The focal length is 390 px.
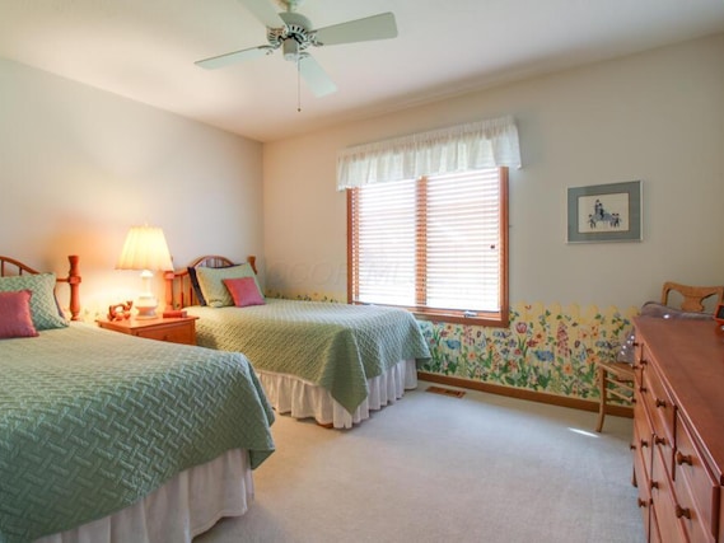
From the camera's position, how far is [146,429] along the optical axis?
138 cm

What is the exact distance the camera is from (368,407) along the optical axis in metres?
2.87

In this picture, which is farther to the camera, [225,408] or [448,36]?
[448,36]

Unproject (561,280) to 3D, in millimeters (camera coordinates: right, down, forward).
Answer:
(1511, 67, 3048)

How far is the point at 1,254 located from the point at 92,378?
1.95m

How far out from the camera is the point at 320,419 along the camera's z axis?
269 cm

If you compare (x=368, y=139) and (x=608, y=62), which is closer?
(x=608, y=62)

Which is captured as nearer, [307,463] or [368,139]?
[307,463]

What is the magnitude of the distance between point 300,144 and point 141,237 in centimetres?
208

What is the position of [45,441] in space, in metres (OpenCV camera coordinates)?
(-0.93, 0.50, 1.11)

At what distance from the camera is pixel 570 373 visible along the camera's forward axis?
304 cm

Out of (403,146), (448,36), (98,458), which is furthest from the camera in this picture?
(403,146)

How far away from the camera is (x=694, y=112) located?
260cm

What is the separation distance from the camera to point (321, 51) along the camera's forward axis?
2.66 metres

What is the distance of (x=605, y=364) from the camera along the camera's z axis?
258 centimetres

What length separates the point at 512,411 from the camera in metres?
2.96

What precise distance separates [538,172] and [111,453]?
316 cm

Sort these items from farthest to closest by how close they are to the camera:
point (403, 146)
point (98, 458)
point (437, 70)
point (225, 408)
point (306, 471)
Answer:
point (403, 146)
point (437, 70)
point (306, 471)
point (225, 408)
point (98, 458)

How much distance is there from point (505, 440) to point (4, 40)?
402cm

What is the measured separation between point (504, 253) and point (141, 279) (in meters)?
3.02

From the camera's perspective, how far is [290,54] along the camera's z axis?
216cm

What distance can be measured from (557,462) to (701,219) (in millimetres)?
1792

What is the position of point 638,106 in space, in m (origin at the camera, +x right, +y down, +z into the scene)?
(1.87, -1.12, 2.75)
